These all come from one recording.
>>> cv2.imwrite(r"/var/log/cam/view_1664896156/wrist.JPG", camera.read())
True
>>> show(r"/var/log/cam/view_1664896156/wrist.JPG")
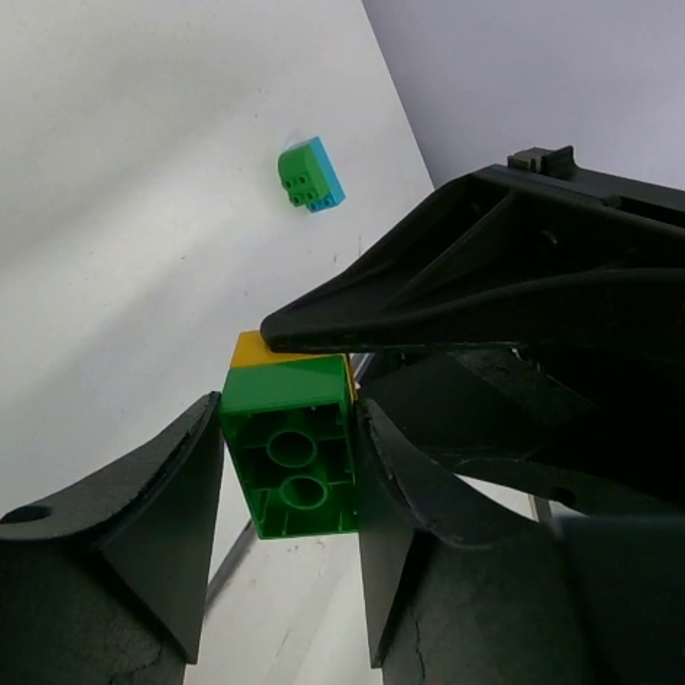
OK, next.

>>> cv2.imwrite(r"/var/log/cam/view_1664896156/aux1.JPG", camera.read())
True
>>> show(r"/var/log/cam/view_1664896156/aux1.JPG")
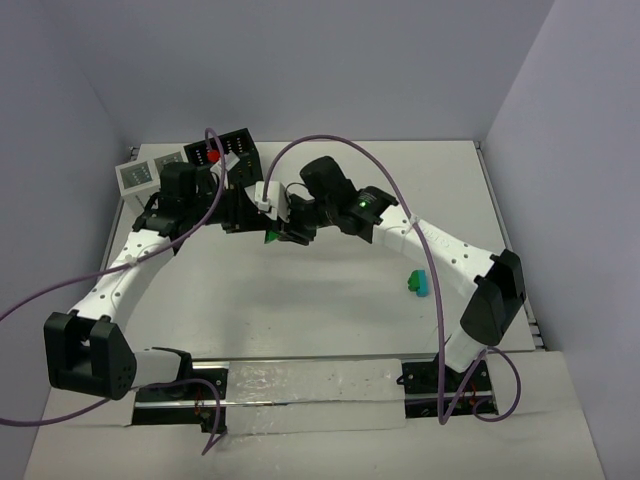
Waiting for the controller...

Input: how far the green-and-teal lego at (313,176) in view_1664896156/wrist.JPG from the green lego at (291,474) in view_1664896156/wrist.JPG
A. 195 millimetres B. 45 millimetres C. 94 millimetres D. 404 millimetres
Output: D
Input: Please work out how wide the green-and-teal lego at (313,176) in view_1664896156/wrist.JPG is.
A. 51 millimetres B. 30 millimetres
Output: A
